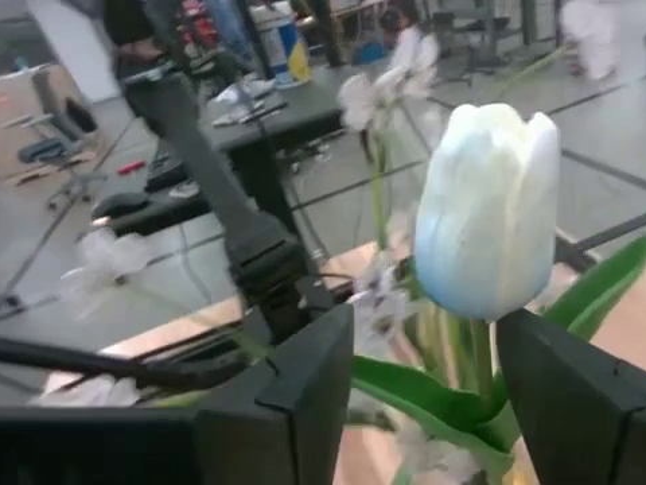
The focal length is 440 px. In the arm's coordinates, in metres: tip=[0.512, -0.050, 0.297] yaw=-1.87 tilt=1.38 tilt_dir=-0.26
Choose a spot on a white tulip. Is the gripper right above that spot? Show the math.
White tulip: pixel (486, 216)
Where the gripper would land: (426, 318)
Error right in the image ≈ 0.017 m
Error up in the image ≈ 0.000 m
Image right, in the arm's axes = (cos(yaw), sin(yaw)) = (cos(-1.87), sin(-1.87)) = (-0.295, -0.956)
Image up, in the arm's axes = (-sin(yaw), cos(yaw)) = (0.956, -0.295)
Move = error right × image right + error up × image up = 0.017 × (-0.295, -0.956) + 0.000 × (0.956, -0.295) = (-0.005, -0.016) m
New position = tip + move = (0.512, -0.050) + (-0.005, -0.016) = (0.507, -0.066) m
Distance to move = √((-0.005)² + (-0.016)²) = 0.017 m
Lined up (within 0.02 m)? 0.017 < 0.02, so yes
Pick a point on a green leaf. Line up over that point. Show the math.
Green leaf: pixel (444, 410)
Where the gripper would land: (426, 318)
Error right in the image ≈ 0.000 m
Error up in the image ≈ 0.006 m (measured in the arm's xy plane; from this camera angle, the point appears below the landing spot)
Image right, in the arm's axes = (cos(yaw), sin(yaw)) = (cos(-1.87), sin(-1.87)) = (-0.295, -0.956)
Image up, in the arm's axes = (-sin(yaw), cos(yaw)) = (0.956, -0.295)
Move = error right × image right + error up × image up = 0.000 × (-0.295, -0.956) + 0.006 × (0.956, -0.295) = (0.006, -0.002) m
New position = tip + move = (0.512, -0.050) + (0.006, -0.002) = (0.518, -0.052) m
Distance to move = √(0.006² + (-0.002)²) = 0.006 m
Lined up to begin with (within 0.02 m)? 0.006 < 0.02, so yes
